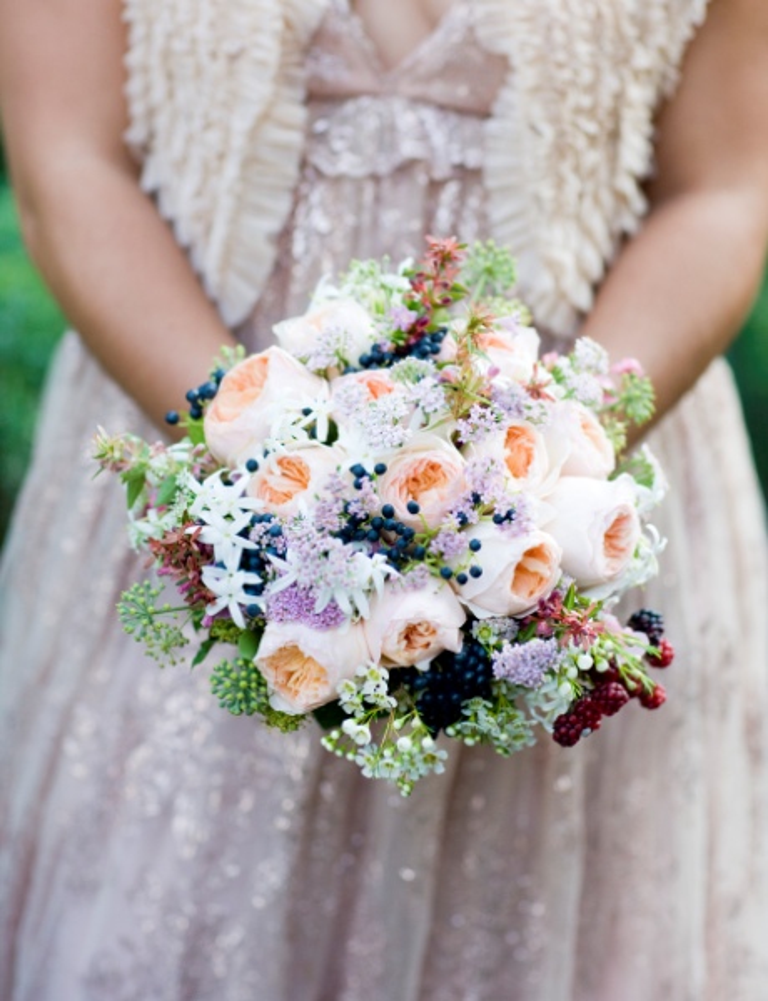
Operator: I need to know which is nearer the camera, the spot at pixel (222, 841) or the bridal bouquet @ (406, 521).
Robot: the bridal bouquet @ (406, 521)
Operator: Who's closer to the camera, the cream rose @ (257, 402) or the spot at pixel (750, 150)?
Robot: the cream rose @ (257, 402)
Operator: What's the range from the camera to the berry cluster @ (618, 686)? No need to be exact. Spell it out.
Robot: one thousand six millimetres
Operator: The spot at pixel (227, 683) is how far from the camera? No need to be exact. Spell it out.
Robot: nine hundred ninety-four millimetres
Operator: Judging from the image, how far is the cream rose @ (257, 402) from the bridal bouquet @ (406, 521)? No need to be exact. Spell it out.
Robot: one hundred seven millimetres
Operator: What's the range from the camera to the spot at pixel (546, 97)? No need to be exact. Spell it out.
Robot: one thousand two hundred eighty-eight millimetres
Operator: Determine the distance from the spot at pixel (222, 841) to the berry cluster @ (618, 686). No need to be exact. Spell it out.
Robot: four hundred nine millimetres
